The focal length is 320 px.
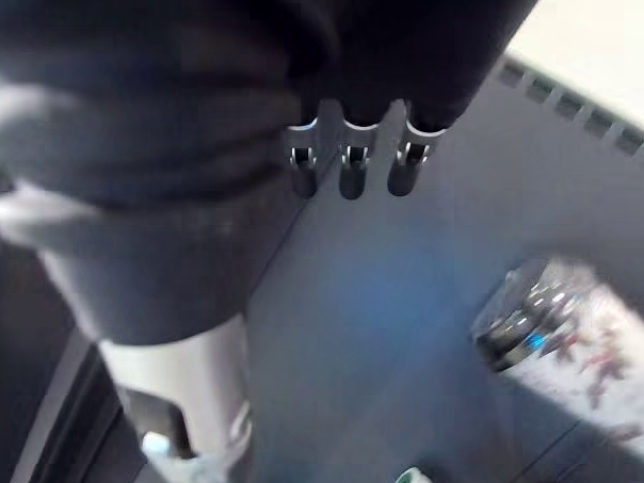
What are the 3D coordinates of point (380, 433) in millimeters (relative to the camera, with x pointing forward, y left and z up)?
(327, -60, -197)

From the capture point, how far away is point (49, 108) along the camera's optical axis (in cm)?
3.9

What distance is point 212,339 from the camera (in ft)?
0.211

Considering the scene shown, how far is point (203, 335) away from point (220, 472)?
0.124ft

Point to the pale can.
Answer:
(574, 327)

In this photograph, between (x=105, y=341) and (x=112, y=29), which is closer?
(x=112, y=29)

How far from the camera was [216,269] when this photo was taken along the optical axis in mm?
61

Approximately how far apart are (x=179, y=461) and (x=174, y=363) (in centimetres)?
2.6

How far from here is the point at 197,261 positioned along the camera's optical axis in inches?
2.26

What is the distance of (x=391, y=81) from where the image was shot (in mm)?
72

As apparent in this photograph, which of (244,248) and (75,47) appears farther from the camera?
(244,248)

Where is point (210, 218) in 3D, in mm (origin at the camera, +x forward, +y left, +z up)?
(55, 19, 4)

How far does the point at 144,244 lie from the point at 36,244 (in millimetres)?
17

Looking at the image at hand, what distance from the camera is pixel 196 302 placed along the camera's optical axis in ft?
0.200

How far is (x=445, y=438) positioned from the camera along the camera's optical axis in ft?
0.990

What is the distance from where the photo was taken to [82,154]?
4.2cm
